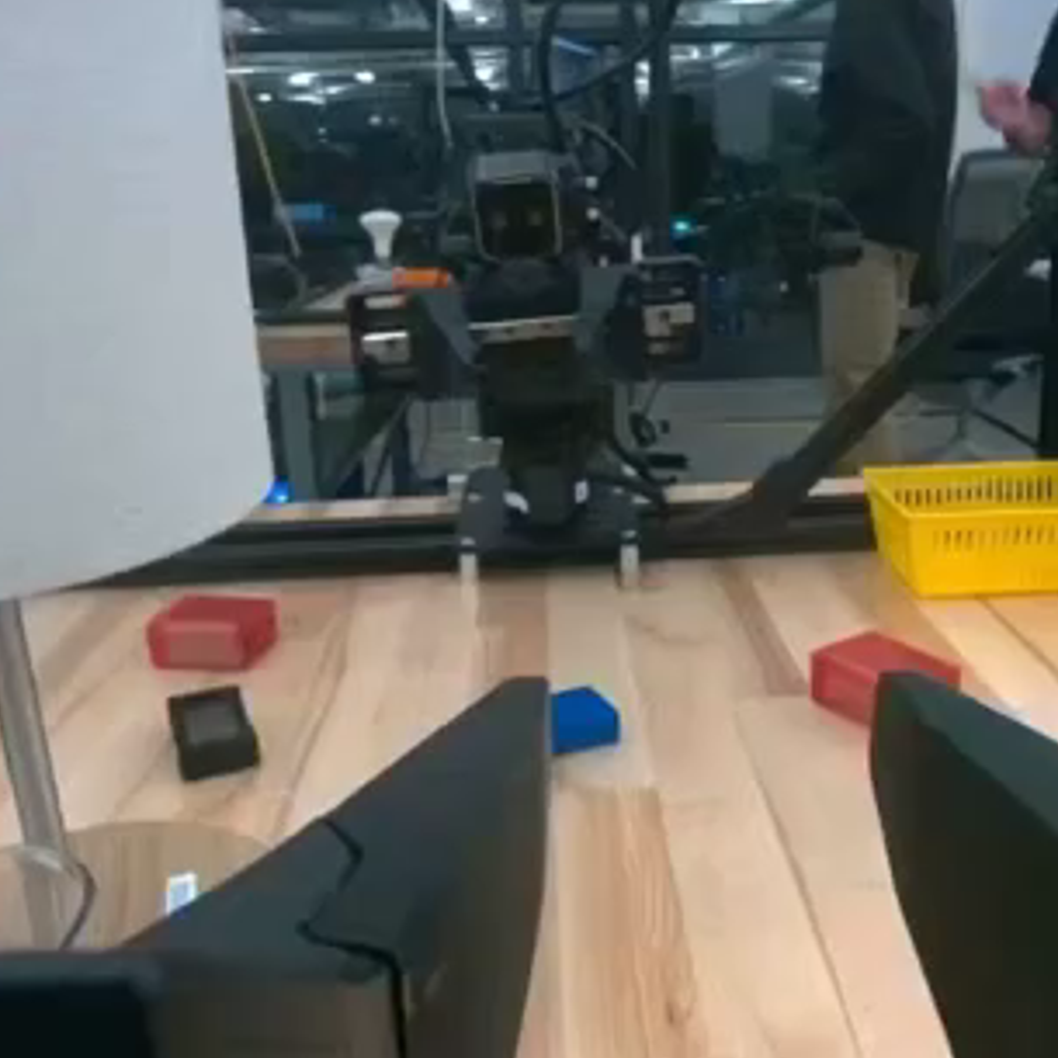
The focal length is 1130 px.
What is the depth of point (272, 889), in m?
0.064
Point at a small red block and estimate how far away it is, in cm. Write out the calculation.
Position in the image: (834, 688)
Edges: (817, 697), (927, 653)
Apparent size = √((927 − 817)² + (697 − 653)²) = 118 px
Physical size ≈ 5.9 cm
Distance = focal length × physical size ÷ apparent size = 1130 × 5.9 ÷ 118 = 56.5 cm
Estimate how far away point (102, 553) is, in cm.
25.5
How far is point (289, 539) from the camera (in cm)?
81.0
